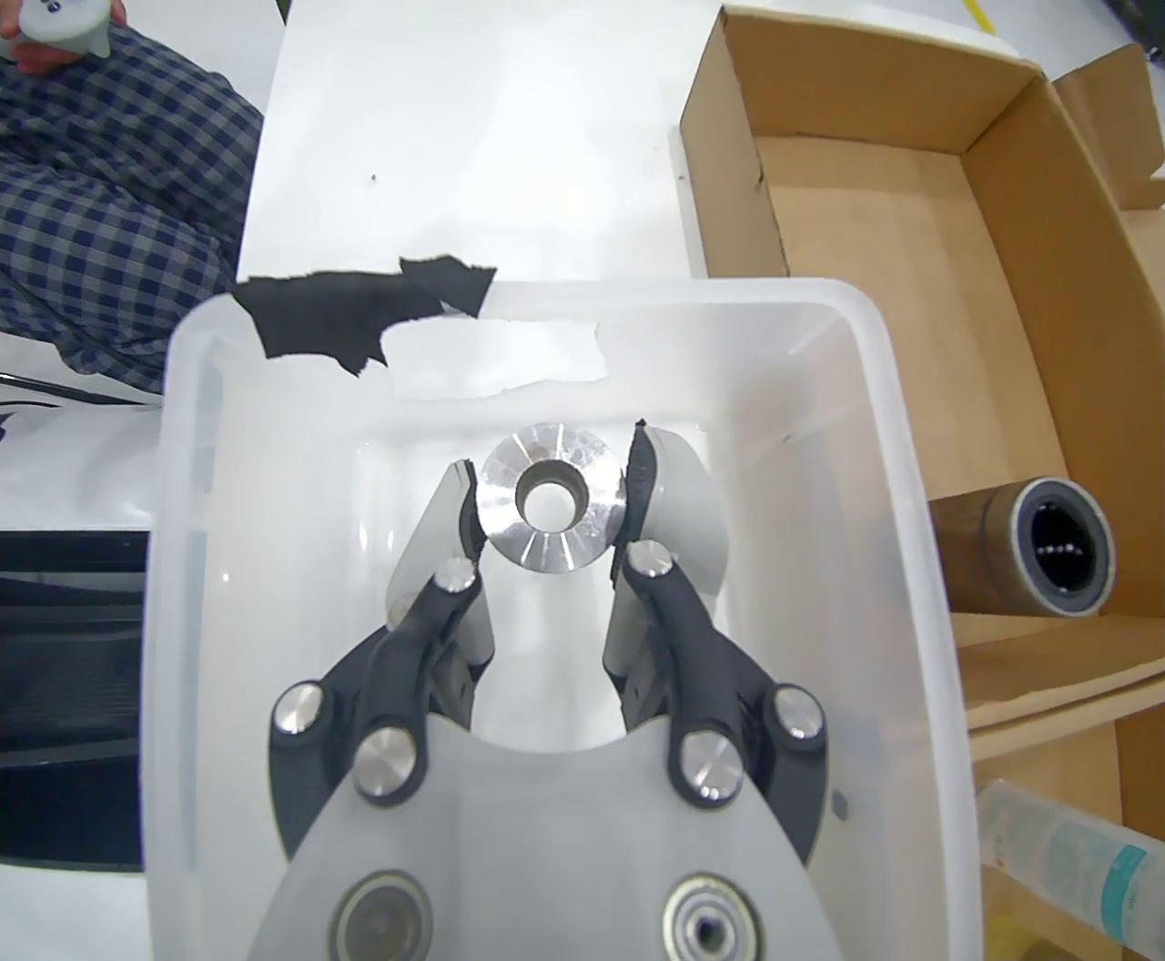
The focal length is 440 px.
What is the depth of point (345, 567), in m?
0.19
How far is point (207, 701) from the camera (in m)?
0.10
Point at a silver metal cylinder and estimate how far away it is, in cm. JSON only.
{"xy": [560, 455], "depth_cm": 11.6}
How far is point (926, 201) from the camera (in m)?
0.26
